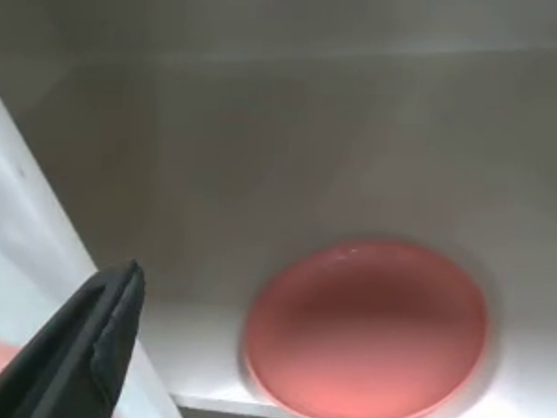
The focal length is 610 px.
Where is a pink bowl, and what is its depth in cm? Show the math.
Position in the image: (367, 322)
Opposite edges: (245, 334), (485, 334)
Size in the image = 485 − 245 = 240 px
True size ≈ 16.8 cm
Depth = focal length × true size ÷ size in the image = 610 × 16.8 ÷ 240 = 42.7 cm
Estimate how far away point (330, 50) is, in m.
0.728
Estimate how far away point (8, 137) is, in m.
0.266
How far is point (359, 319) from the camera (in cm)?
43.3
